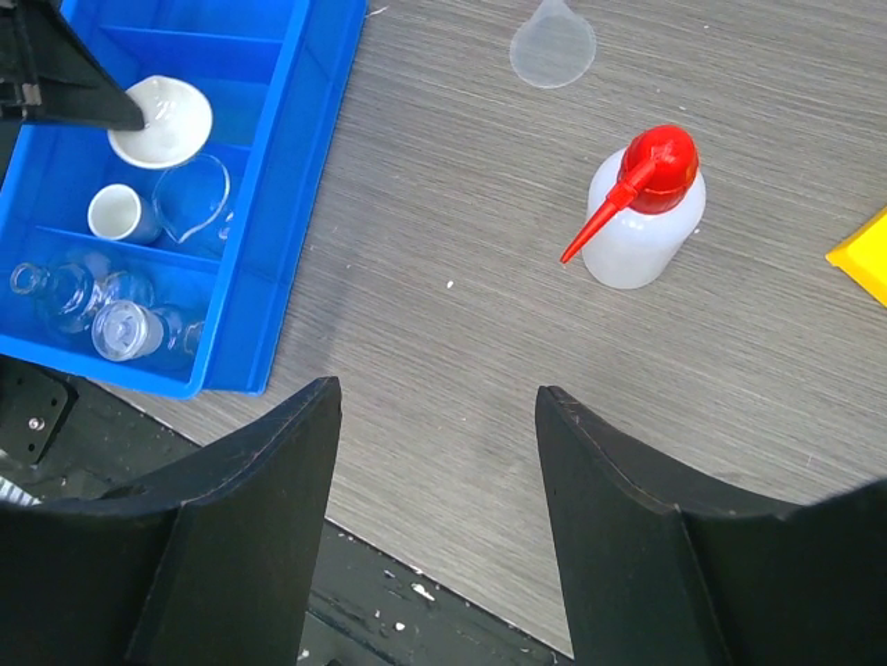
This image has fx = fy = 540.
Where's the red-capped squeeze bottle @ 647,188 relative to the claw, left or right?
right
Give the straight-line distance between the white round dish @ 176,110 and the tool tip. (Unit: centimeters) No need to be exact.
32 cm
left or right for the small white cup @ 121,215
left
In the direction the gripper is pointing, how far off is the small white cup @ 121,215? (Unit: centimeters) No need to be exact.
25 cm
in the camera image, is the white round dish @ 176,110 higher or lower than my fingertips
higher
